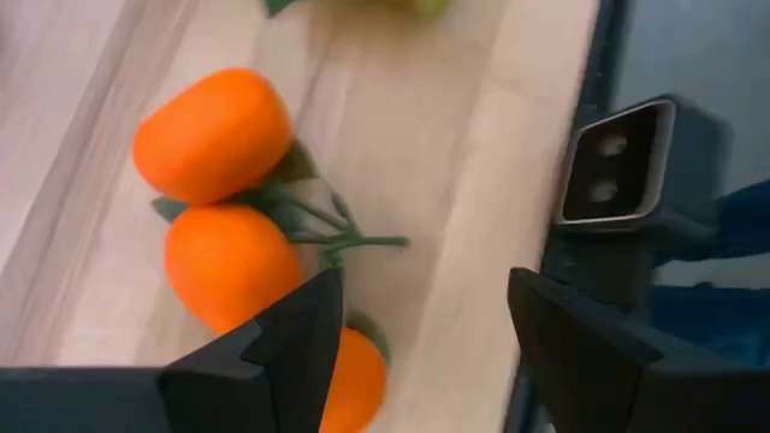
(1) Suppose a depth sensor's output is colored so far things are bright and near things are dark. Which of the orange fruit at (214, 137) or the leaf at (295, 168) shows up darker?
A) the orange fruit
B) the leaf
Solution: A
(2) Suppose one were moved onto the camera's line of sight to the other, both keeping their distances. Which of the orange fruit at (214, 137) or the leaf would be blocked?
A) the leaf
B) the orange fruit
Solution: A
